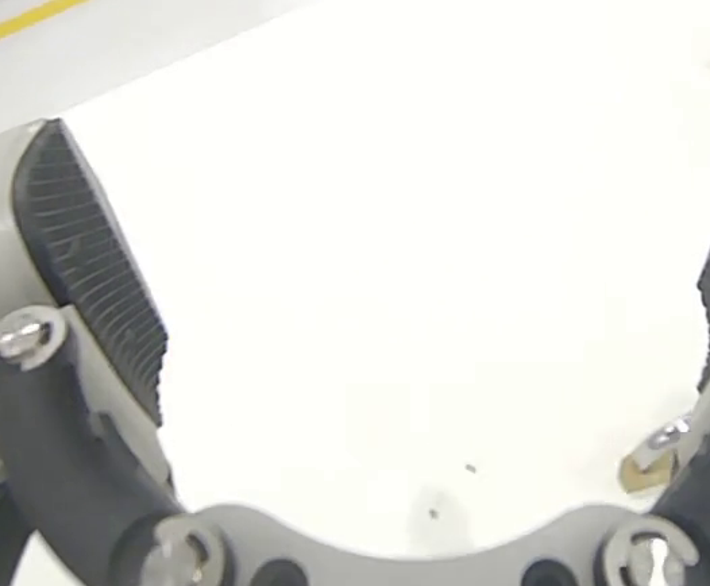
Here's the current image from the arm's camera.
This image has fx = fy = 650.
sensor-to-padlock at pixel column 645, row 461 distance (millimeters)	257
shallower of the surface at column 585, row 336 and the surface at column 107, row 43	surface at column 585, row 336
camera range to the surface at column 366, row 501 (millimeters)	302
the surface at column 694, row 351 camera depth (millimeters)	281
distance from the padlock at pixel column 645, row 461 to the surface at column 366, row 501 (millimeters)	118
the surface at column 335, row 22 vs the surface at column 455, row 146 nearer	surface at column 455, row 146
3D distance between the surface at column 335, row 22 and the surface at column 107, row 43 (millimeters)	1635
